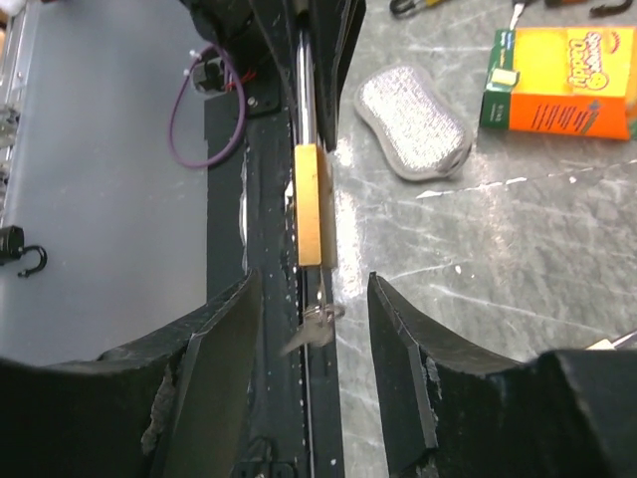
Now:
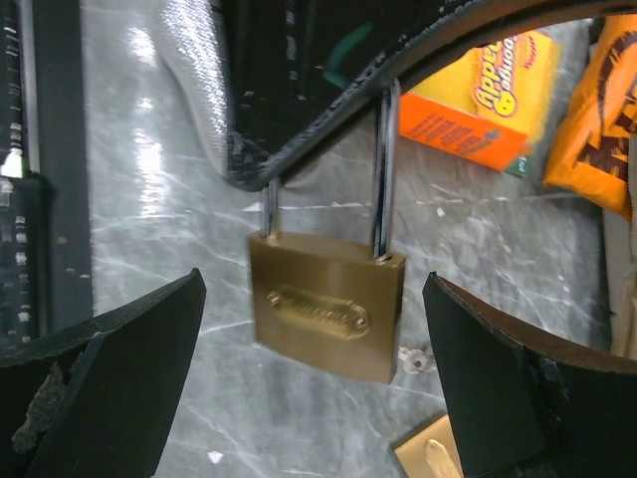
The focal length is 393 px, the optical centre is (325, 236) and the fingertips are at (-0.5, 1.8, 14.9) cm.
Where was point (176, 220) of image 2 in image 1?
[375, 208]
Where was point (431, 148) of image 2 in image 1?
[555, 135]
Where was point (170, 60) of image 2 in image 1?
[366, 118]
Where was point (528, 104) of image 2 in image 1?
[618, 76]
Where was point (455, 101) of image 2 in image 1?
[553, 89]
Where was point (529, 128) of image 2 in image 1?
[624, 92]
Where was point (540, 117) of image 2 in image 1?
[634, 82]
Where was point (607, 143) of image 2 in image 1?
out of view
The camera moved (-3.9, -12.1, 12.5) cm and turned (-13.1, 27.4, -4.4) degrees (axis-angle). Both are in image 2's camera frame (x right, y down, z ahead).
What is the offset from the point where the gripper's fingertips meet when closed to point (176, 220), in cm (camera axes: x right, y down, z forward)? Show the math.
In image 1: (375, 208)
Lens distortion: small
With the camera's turn undone = (375, 208) rotated by (13.1, -27.4, 4.4) degrees = (184, 105)
Parallax in y = 105 - 220 = -115 px
Pixels from centre = 105 - 236 = -131 px
Depth = (focal length * move down - pixels from centre * move ahead) / parallax = (393 * (-12.1) - (-131) * 12.5) / (-115) = (-4755.3 - (-1637.5)) / (-115) = -3117.8 / (-115) = 27.1 cm
Right of the camera = (x - centre x) * depth / focal length = (176 - 325) * 27.1 / 393 = -10.3 cm
Down from the camera = (y - centre y) * depth / focal length = (220 - 236) * 27.1 / 393 = -1.1 cm
From the fingertips = (right, down, depth) - fingertips = (-10.3, -1.1, 27.1) - (-0.5, 1.8, 14.9) = (-9.8, -2.9, 12.2) cm
Between the fingers? no
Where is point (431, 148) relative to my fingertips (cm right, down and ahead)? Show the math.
In image 1: (555, 135)
Lens distortion: small
With the camera's turn undone = (555, 135) rotated by (13.1, -27.4, 4.4) degrees = (363, 64)
Parallax in y = 64 - 148 = -84 px
Pixels from centre = 64 - 236 = -172 px
Depth = (focal length * move down - pixels from centre * move ahead) / parallax = (393 * (-12.1) - (-172) * 12.5) / (-84) = (-4755.3 - (-2150)) / (-84) = -2605.3 / (-84) = 31.0 cm
Right of the camera = (x - centre x) * depth / focal length = (431 - 325) * 31.0 / 393 = 8.4 cm
Down from the camera = (y - centre y) * depth / focal length = (148 - 236) * 31.0 / 393 = -6.9 cm
From the fingertips = (right, down, depth) - fingertips = (8.4, -6.9, 31.0) - (-0.5, 1.8, 14.9) = (8.9, -8.7, 16.1) cm
Between the fingers? no
